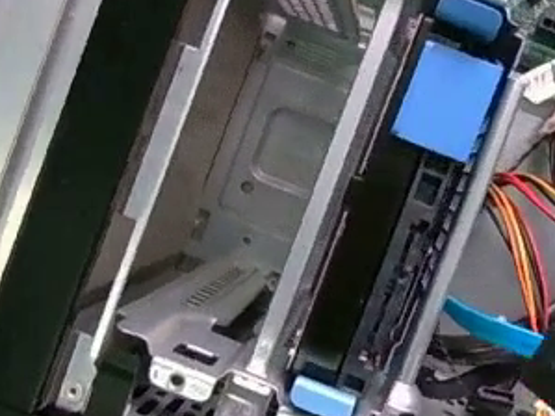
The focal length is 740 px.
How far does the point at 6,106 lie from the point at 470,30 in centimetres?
26.3

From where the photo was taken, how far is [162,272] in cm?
30.4

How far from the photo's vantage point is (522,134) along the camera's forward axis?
322 mm

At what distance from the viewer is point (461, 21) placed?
0.574 feet

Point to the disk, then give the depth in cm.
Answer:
[420,220], 18.9 cm

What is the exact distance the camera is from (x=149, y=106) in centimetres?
17.8

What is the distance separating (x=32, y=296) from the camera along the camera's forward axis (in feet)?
0.606

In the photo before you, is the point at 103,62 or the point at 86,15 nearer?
the point at 103,62

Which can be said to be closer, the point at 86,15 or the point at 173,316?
the point at 173,316

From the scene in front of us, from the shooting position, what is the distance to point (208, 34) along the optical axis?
0.180 m

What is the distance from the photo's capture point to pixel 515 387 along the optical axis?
26.6cm

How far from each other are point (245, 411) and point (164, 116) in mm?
79

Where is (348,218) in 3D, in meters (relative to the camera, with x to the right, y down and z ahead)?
(0.019, 0.003, 0.191)

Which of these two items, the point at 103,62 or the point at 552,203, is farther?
the point at 552,203

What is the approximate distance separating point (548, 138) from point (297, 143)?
0.374 feet

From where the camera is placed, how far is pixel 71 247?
18.3 cm

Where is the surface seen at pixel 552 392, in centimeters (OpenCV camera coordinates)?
(6.3, 4.2, 16.3)

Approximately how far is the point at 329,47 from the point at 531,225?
0.125 m
